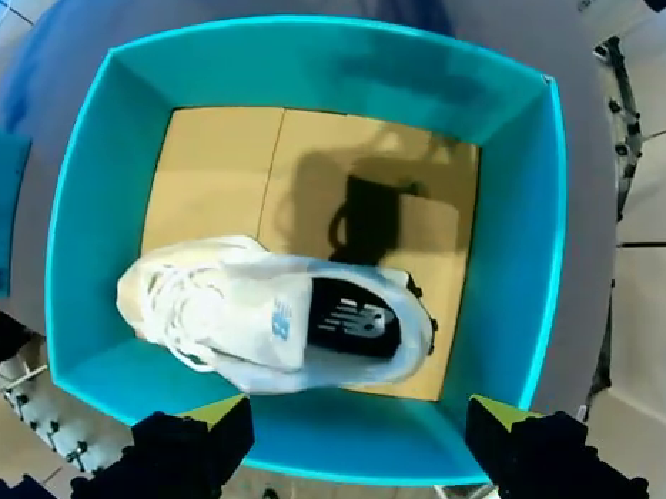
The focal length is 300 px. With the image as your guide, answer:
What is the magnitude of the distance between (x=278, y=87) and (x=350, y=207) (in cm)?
14.0

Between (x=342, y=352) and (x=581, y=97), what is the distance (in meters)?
0.48

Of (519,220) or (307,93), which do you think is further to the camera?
(307,93)

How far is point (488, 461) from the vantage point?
0.07 meters

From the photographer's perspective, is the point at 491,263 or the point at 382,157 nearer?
the point at 491,263

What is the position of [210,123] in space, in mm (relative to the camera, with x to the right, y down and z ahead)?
(-141, -146, 304)

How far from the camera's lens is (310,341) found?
251 mm

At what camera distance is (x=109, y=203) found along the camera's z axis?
23.4 centimetres

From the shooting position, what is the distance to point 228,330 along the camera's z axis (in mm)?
203

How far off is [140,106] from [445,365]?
0.42 metres

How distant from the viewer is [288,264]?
0.681ft

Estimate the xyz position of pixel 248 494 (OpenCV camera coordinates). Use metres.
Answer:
(-0.437, 1.125, 1.035)

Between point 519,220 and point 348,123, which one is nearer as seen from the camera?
point 519,220

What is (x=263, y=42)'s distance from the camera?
0.19 m

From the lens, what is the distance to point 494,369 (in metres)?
0.19

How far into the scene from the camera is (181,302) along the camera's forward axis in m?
0.21

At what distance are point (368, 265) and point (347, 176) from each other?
0.09 metres
